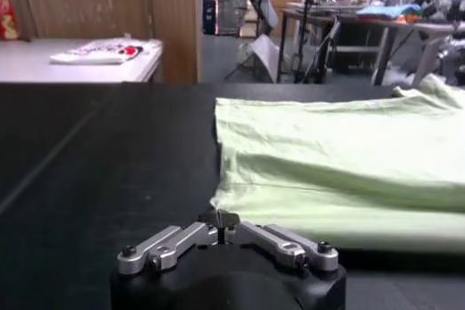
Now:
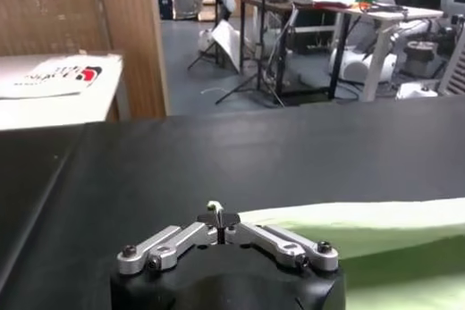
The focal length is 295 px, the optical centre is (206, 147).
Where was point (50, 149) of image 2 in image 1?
[89, 96]
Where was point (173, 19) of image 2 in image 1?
[215, 34]
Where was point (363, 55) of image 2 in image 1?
[406, 74]
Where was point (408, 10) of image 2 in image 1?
[459, 22]
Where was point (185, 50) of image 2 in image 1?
[224, 62]
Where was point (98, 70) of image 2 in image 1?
[140, 48]
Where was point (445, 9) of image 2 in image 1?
out of view
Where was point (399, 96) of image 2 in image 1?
hidden
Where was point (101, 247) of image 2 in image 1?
[123, 160]
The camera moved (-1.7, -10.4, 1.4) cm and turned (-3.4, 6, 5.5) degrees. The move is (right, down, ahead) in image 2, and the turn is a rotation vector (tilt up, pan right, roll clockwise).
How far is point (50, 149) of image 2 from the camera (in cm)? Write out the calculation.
Match in image 1: (89, 96)
Lens distortion: small
Without the rotation = (89, 96) rotated by (3.4, -6, -5.5) degrees = (44, 88)
Parallax in y = 88 - 149 = -61 px
Pixels from centre = 88 - 147 = -59 px
Depth = (focal length · move down - pixels from centre · move ahead) / parallax = (295 · (-10.4) - (-59) · 1.4) / (-61) = (-3068 - (-82.6)) / (-61) = -2985.4 / (-61) = 48.9 cm
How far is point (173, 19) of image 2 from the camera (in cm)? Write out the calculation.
Match in image 1: (215, 34)
Lens distortion: small
Without the rotation = (215, 34) rotated by (3.4, -6, -5.5) degrees = (172, 14)
Parallax in y = 14 - 19 = -5 px, too small to triangulate
Depth by eye ≈ 609.5 cm
